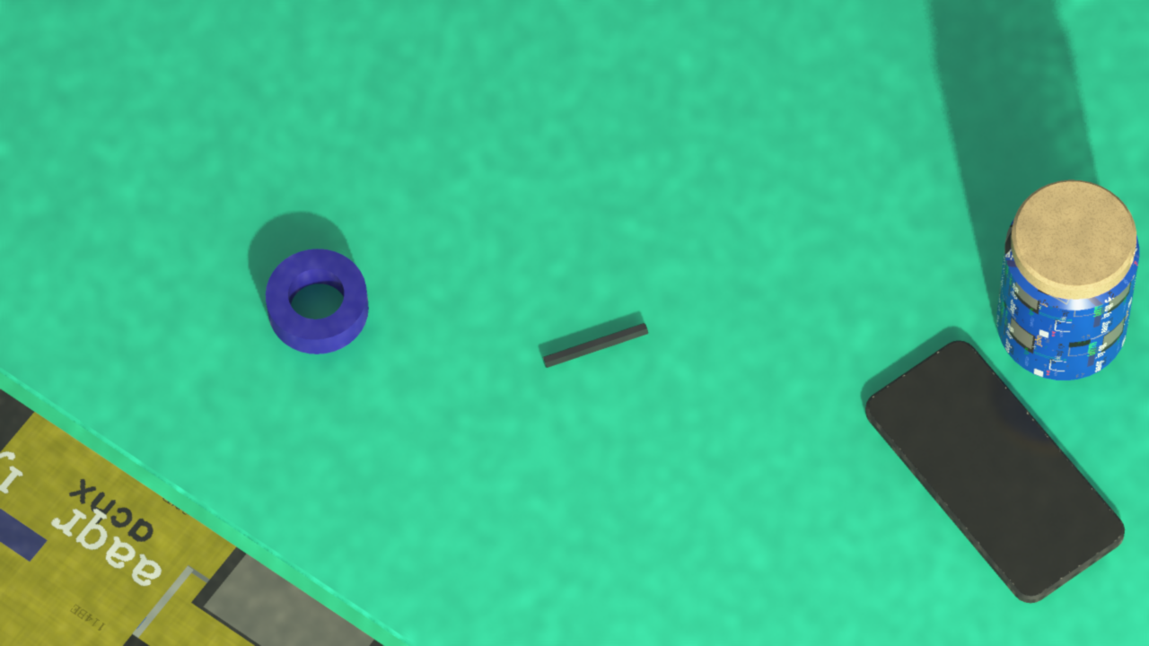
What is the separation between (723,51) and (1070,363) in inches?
11.46

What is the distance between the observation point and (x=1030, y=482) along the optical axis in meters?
2.943

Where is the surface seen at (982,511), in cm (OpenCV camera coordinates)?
(22.7, 10.5, 293.6)

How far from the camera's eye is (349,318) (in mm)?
2985

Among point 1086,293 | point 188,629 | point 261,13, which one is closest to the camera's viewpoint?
point 1086,293

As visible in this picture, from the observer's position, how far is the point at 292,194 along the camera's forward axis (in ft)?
9.981

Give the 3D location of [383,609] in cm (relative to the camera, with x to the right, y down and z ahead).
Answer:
(-10.6, 15.9, 292.7)

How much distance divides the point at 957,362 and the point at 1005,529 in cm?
10.6

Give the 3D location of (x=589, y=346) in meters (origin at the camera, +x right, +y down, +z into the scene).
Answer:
(0.008, 0.013, 2.988)

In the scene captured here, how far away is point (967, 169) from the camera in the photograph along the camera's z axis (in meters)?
3.040

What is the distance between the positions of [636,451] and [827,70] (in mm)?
268

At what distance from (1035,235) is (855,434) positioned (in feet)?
0.540

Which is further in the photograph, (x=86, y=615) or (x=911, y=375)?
(x=86, y=615)

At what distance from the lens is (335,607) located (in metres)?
2.950

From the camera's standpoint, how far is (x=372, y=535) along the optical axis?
294.7 centimetres

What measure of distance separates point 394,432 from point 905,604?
0.999 ft

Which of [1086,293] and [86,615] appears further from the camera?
[86,615]

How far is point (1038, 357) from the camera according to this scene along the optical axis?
9.694ft

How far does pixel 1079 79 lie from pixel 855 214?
158 mm

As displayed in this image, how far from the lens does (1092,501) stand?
2.937 metres

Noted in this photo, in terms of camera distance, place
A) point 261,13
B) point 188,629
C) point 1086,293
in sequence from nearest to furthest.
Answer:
point 1086,293 → point 261,13 → point 188,629

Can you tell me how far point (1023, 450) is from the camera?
295.2 cm
